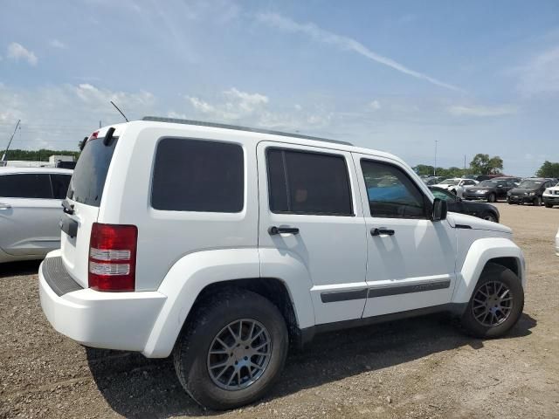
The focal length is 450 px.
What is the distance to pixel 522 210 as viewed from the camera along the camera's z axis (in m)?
22.7

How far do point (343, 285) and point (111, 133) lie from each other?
80.6 inches

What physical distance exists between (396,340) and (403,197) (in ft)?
5.04

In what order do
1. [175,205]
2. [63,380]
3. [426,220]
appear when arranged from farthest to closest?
1. [426,220]
2. [63,380]
3. [175,205]

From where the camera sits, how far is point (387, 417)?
10.2 feet

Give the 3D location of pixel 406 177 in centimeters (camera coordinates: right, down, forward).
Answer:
(118, -29, 414)

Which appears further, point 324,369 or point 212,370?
point 324,369

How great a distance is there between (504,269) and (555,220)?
1580cm

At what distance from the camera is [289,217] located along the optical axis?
130 inches

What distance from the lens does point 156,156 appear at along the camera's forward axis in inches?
114

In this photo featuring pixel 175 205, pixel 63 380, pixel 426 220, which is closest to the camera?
pixel 175 205

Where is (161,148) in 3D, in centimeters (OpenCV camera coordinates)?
(-77, -40, 293)

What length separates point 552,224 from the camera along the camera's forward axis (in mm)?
16109

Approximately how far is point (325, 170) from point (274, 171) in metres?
0.49

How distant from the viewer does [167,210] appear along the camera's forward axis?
2863 mm

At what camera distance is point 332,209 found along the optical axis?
11.7 ft

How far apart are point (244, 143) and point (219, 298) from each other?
3.65 ft

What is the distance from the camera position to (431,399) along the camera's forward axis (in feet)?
11.1

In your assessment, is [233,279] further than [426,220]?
No

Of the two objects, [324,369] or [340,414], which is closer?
[340,414]

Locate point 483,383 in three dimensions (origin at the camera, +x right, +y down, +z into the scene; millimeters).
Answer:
(1661, 1419, 3646)

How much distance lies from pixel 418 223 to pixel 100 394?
2939 millimetres

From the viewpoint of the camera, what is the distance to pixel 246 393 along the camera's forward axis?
3127 mm
